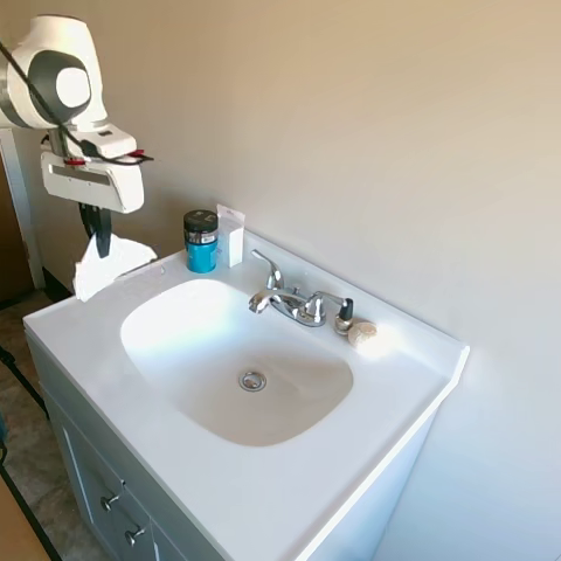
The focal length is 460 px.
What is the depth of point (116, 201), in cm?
67.4
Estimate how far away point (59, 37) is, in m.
0.58
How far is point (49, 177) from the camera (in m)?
0.75
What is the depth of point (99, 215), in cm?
72.7
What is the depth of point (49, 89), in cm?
53.9
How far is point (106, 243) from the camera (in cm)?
76.5
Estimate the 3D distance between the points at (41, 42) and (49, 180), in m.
0.24
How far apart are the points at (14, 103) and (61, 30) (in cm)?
12.1
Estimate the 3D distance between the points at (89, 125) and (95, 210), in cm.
13.3
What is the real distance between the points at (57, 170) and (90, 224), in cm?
9.8
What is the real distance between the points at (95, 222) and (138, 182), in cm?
11.6
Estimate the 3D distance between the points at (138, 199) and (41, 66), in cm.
21.1
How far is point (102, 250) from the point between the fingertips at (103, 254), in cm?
1.8
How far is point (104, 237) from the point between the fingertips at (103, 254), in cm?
3.7
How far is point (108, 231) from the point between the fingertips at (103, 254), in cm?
4.5
